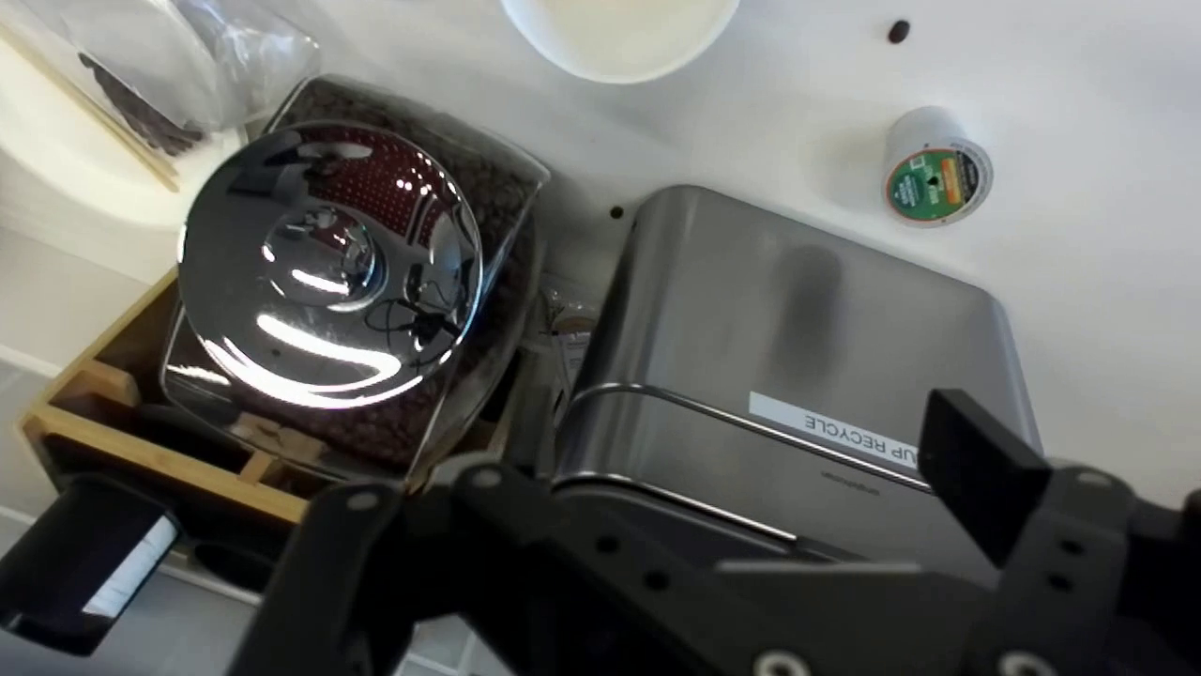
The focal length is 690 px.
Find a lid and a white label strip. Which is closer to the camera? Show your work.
Lid: at (331, 264), depth ≈ 30.1 cm
White label strip: at (114, 594), depth ≈ 38.8 cm
Compare the depths: 30.1 < 38.8
Closer: lid
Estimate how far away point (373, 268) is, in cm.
30.6
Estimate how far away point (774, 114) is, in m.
0.37
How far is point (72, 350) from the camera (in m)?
0.55
